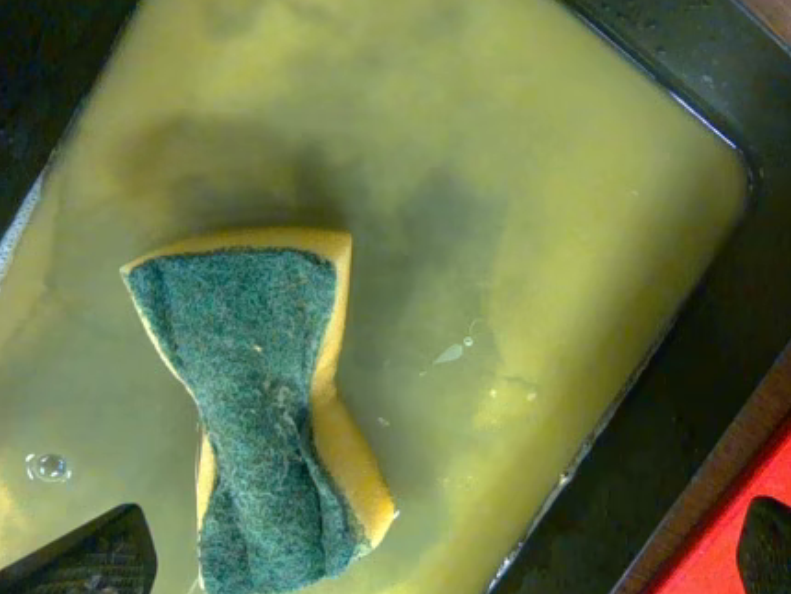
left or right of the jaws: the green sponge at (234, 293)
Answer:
left
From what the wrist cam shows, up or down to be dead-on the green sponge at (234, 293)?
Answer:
up
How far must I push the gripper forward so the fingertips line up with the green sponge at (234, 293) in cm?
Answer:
5.7 cm
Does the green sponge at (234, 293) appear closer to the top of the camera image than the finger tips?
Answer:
yes
